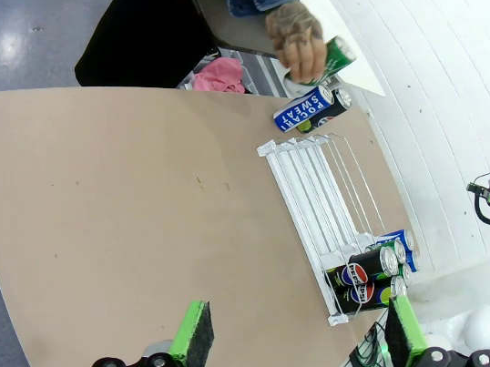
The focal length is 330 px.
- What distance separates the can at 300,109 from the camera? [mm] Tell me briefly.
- From the viewpoint of this photo, the can at 300,109 is 664 millimeters away.
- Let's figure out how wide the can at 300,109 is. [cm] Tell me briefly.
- The real-world width of the can at 300,109 is close to 4.8 centimeters.
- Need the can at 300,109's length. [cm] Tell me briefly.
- The span of the can at 300,109 along its longest direction is 13.8 centimeters.
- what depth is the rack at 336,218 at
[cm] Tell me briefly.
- In this image, the depth of the rack at 336,218 is roughly 73.8 centimeters.
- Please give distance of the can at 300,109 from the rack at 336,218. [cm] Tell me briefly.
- A string stretched from the can at 300,109 to the rack at 336,218 would measure 25.8 centimeters.
